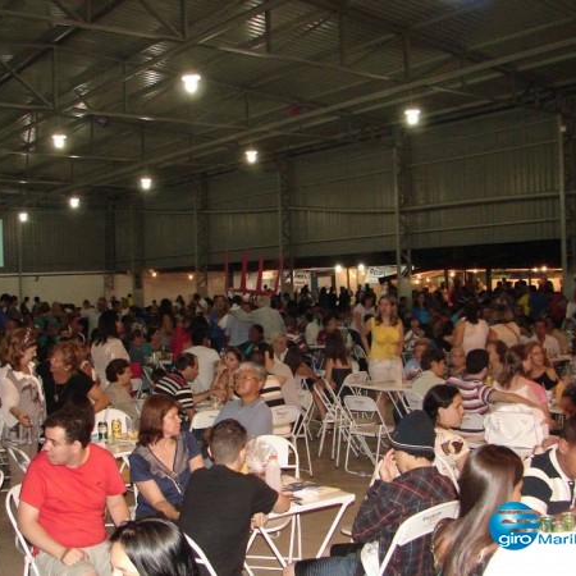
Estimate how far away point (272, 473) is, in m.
4.062
